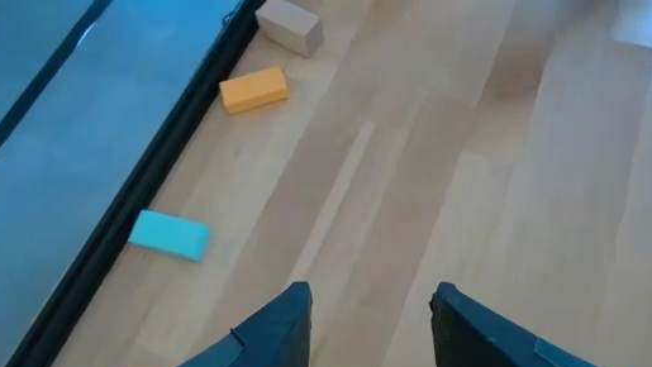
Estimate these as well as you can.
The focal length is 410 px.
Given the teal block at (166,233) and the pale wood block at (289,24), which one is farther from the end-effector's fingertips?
the pale wood block
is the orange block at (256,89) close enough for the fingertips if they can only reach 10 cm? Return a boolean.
false
